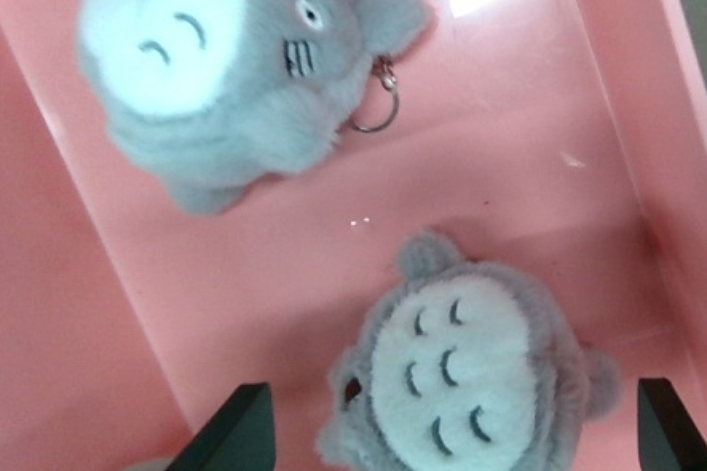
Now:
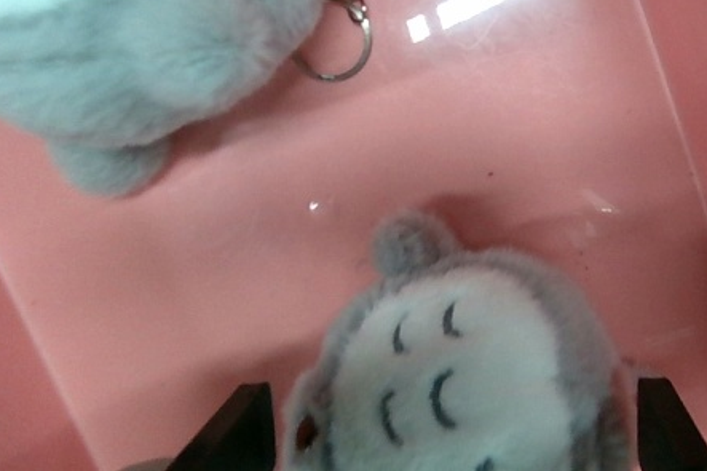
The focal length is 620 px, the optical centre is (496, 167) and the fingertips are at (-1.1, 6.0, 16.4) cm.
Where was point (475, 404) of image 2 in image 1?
[470, 371]
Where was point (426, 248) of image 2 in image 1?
[438, 260]
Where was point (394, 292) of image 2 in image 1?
[415, 292]
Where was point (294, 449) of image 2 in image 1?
[343, 401]
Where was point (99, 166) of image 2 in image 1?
[201, 196]
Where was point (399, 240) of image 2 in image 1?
[418, 253]
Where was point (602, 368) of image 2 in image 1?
[561, 347]
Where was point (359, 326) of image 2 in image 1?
[390, 315]
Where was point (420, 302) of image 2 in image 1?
[433, 299]
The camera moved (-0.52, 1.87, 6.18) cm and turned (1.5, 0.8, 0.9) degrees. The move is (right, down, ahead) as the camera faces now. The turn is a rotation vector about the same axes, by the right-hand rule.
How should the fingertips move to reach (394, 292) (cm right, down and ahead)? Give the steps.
Same point in image 1: (415, 292)
Lens distortion: small, but the point shifts too little to triangulate reliably
Depth by eye ≈ 16.0 cm
Right of the camera = (x - centre x) * depth / focal length = (394 - 496) * 16.0 / 620 = -2.6 cm
Down from the camera = (y - centre y) * depth / focal length = (292 - 167) * 16.0 / 620 = 3.2 cm
From the fingertips = (right, down, depth) - fingertips = (-2.6, 3.2, 16.0) - (-1.1, 6.0, 16.4) = (-1.5, -2.8, -0.4) cm
Between the fingers? no
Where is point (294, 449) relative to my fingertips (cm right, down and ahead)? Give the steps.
Same point in image 1: (343, 401)
Lens distortion: small
Without the rotation = (343, 401) rotated by (-1.5, -0.8, -0.9) degrees = (336, 423)
Parallax in x = 336 - 294 = 42 px
Pixels from centre = 336 - 496 = -160 px
Depth = (focal length * move right - pixels from centre * move ahead) / parallax = (620 * (-0.52) - (-160) * 6.18) / 42 = (-322.4 - (-988.8)) / 42 = 666.4 / 42 = 15.9 cm
Right of the camera = (x - centre x) * depth / focal length = (294 - 496) * 15.9 / 620 = -5.2 cm
Down from the camera = (y - centre y) * depth / focal length = (449 - 167) * 15.9 / 620 = 7.2 cm
From the fingertips = (right, down, depth) - fingertips = (-5.2, 7.2, 15.9) - (-1.1, 6.0, 16.4) = (-4.1, 1.2, -0.5) cm
Between the fingers? maybe
